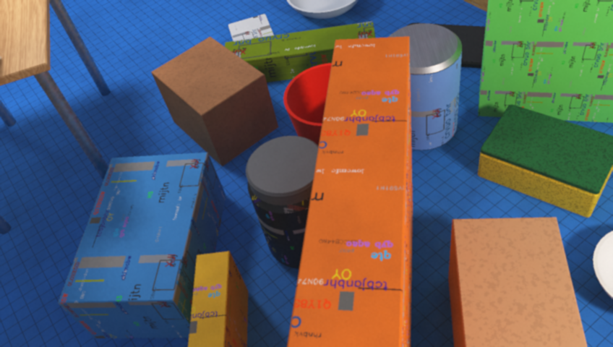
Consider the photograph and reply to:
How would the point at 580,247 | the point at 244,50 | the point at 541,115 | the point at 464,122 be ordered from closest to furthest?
the point at 580,247 → the point at 541,115 → the point at 464,122 → the point at 244,50

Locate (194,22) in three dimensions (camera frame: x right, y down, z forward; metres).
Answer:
(-0.160, -0.216, 0.815)

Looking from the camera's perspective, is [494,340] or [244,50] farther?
[244,50]

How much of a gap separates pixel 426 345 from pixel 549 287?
120 millimetres

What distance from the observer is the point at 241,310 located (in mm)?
479

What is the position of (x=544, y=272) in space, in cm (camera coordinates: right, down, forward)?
(16.3, 6.7, 39.0)

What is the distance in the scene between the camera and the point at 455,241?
1.368 feet

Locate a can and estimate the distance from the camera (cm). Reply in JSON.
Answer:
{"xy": [433, 83], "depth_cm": 52.2}

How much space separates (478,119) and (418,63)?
13.2 centimetres

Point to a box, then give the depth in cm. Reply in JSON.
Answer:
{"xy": [217, 99], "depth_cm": 57.6}

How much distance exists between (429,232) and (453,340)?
0.106 m

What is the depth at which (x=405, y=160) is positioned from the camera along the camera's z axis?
0.327 metres

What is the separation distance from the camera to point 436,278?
49.8 centimetres

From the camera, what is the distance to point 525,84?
567 millimetres

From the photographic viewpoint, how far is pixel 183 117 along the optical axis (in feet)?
2.057

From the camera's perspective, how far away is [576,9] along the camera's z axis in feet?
1.620

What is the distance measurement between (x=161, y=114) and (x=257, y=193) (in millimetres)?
292

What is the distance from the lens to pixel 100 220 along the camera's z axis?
1.669ft

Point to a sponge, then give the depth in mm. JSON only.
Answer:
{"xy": [548, 159], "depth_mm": 512}

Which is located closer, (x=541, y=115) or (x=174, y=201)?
(x=174, y=201)
